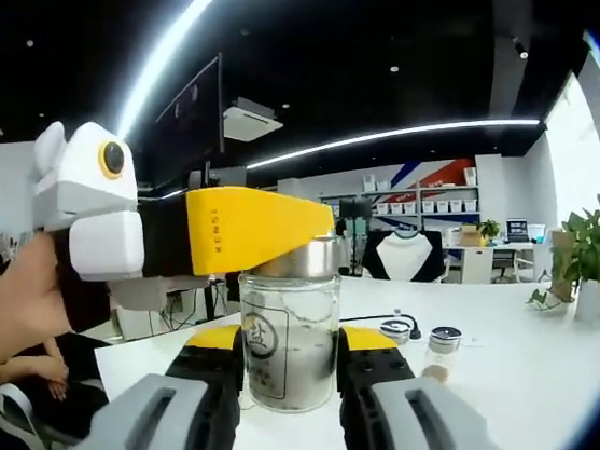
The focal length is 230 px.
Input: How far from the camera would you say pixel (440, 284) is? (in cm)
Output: Pixel (440, 284) lies at roughly 92.1cm from the camera.
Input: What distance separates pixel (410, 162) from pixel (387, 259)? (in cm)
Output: The real-world distance between pixel (410, 162) and pixel (387, 259) is approximately 459.6cm.
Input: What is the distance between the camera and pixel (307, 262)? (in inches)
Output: Pixel (307, 262) is at a depth of 3.3in.
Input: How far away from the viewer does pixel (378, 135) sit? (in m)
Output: The camera sees pixel (378, 135) at a depth of 3.533m.
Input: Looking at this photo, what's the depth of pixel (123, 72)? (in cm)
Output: The range from the camera to pixel (123, 72) is 155.6cm.
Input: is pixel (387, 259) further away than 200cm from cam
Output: no
